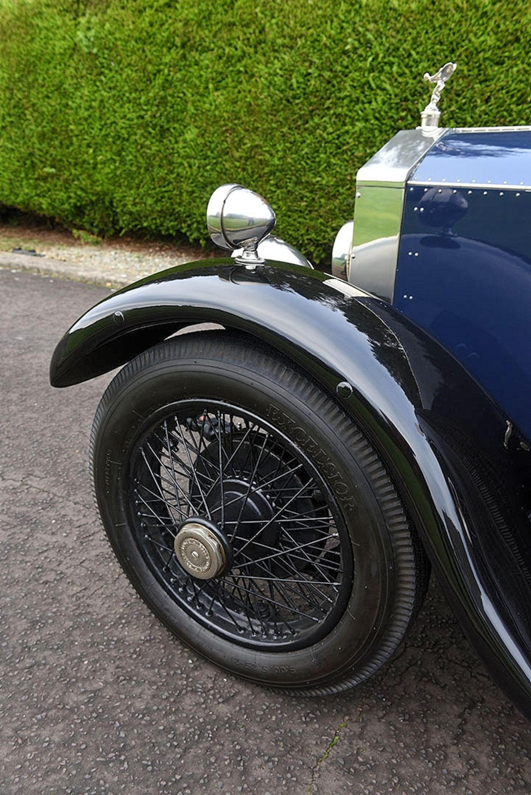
Whats the length of the black tyre
A rough figure will do.
0.7m

How far into the scene is the black tyre, counting from the camera? A rough figure will do.
1.7m

Tell me if the chrome side lamp at (239, 221) would slide into a 0.06m opening without touching the sides. True or false?
false

Grasp planning: width of the chrome hub cap? A rough figure will do.
0.1m

What depth does the camera see the chrome hub cap at? A rough figure will do.
1.7m

